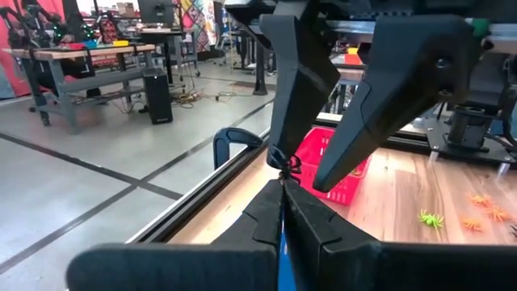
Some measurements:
> To bring the tiny orange plastic spider at (498, 214) and the gripper together by moving only the tiny orange plastic spider at (498, 214), which way should it go in the camera view: right or left?
Left
> Someone directly in front of the camera, looking back at it, wants to face the green spider at (431, 219). Should they turn right or left?
Left
